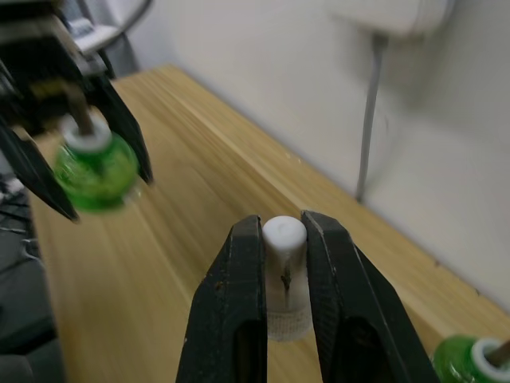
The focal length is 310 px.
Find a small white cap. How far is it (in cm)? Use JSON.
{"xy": [94, 143], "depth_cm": 16.2}
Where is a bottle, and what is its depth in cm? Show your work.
Location: (96, 165)
Edges: (89, 211), (103, 120)
Size in pixels = sqrt((103 - 89)^2 + (211 - 120)^2) = 92 px
Physical size ≈ 4.9 cm
Distance = focal length * physical size / size in pixels = 310 * 4.9 / 92 = 16.5 cm
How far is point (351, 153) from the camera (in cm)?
31.0
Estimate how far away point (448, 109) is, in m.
0.205
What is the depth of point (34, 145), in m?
0.154
